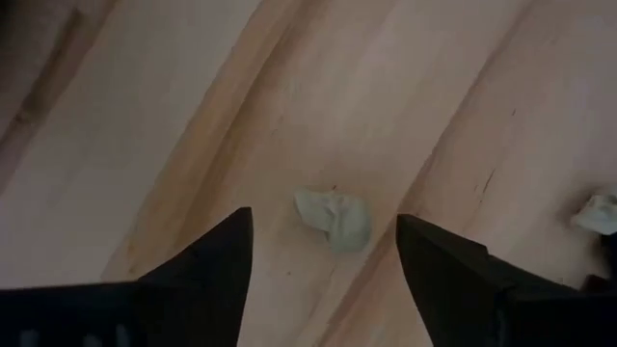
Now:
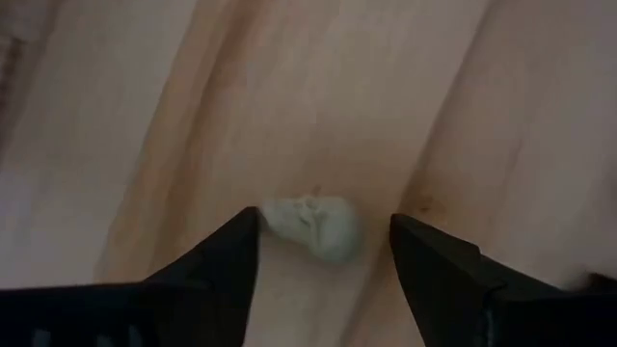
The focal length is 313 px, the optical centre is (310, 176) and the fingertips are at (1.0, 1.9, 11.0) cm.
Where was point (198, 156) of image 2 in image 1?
[235, 147]
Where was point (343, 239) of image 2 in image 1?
[359, 230]
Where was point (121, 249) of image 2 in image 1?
[145, 234]
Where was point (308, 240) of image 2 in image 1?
[329, 229]
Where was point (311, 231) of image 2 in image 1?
[335, 221]
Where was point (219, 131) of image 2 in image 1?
[258, 126]
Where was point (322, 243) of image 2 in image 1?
[343, 232]
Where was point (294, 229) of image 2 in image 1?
[318, 219]
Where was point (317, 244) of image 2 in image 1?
[339, 232]
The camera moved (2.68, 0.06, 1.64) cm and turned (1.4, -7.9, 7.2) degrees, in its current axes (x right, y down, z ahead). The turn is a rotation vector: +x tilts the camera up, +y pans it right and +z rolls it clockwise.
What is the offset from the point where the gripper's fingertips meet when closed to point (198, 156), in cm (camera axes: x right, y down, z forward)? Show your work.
Same point in image 1: (235, 147)
Lens distortion: small
Without the rotation = (235, 147) rotated by (-1.4, 7.9, -7.2) degrees = (277, 162)
Parallax in x = 277 − 198 = 79 px
Pixels from centre = 277 − 310 = -33 px
Depth = (focal length × move right − pixels from centre × move ahead) ÷ parallax = (313 × 2.68 − (-33) × 1.64) ÷ 79 = (838.84 − (-54.12)) ÷ 79 = 892.96 ÷ 79 = 11.3 cm
Right of the camera = (x − centre x) × depth ÷ focal length = (198 − 310) × 11.3 ÷ 313 = -4.0 cm
Down from the camera = (y − centre y) × depth ÷ focal length = (156 − 176) × 11.3 ÷ 313 = -0.7 cm
Offset = (right, down, depth) − fingertips = (-4.0, -0.7, 11.3) − (1.0, 1.9, 11.0) = (-5.0, -2.6, 0.3) cm
Between the fingers? no
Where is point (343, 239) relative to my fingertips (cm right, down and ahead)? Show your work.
Same point in image 1: (359, 230)
Lens distortion: small
Without the rotation = (359, 230) rotated by (-1.4, 7.9, -7.2) degrees = (412, 230)
Parallax in x = 412 − 343 = 69 px
Pixels from centre = 412 − 310 = 102 px
Depth = (focal length × move right − pixels from centre × move ahead) ÷ parallax = (313 × 2.68 − 102 × 1.64) ÷ 69 = (838.84 − 167.28) ÷ 69 = 671.56 ÷ 69 = 9.7 cm
Right of the camera = (x − centre x) × depth ÷ focal length = (343 − 310) × 9.7 ÷ 313 = 1.0 cm
Down from the camera = (y − centre y) × depth ÷ focal length = (239 − 176) × 9.7 ÷ 313 = 2.0 cm
Offset = (right, down, depth) − fingertips = (1.0, 2.0, 9.7) − (1.0, 1.9, 11.0) = (0.0, 0.1, -1.3) cm
Between the fingers? yes
